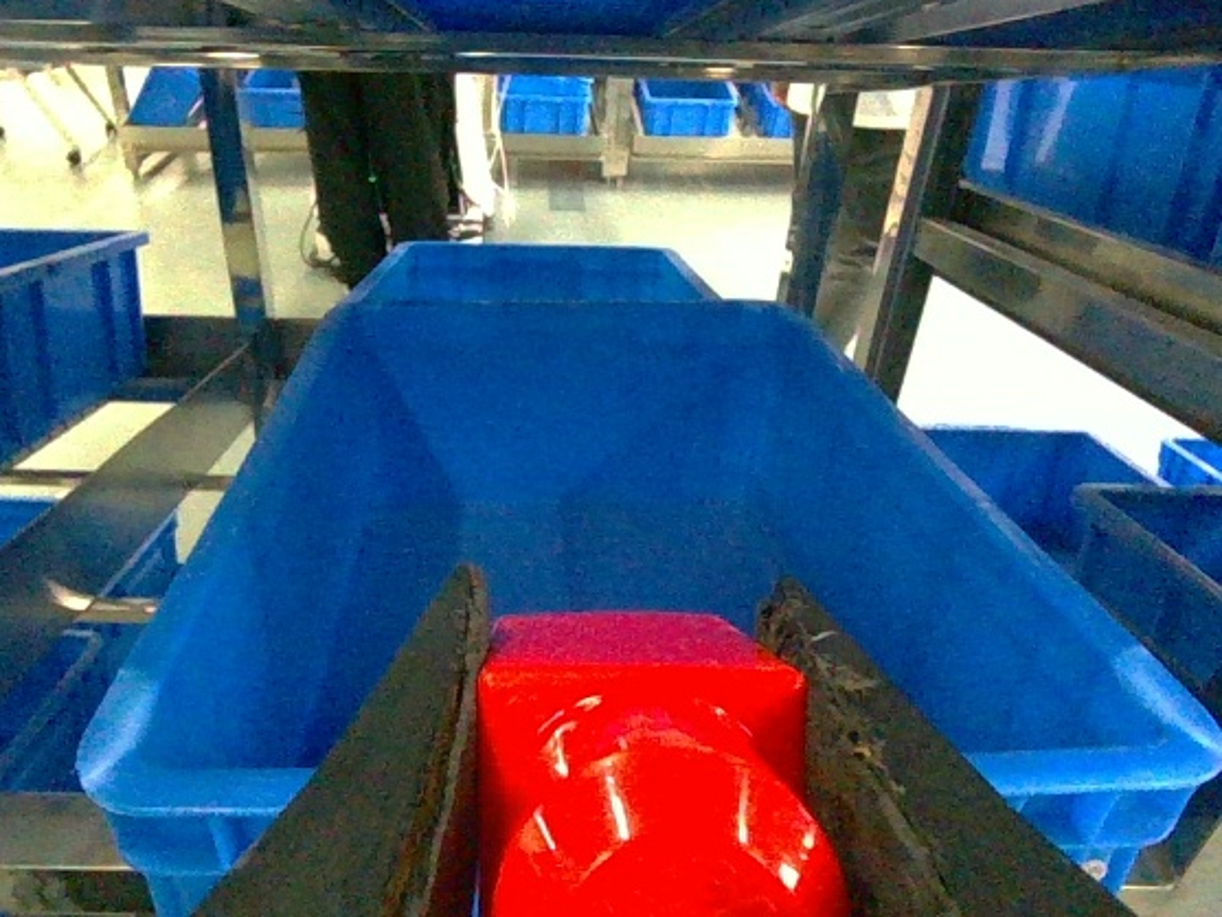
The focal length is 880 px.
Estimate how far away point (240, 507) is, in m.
0.364
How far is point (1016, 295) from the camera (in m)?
0.824
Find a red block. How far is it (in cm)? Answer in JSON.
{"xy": [639, 731], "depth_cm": 7.4}
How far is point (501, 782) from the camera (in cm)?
7.2
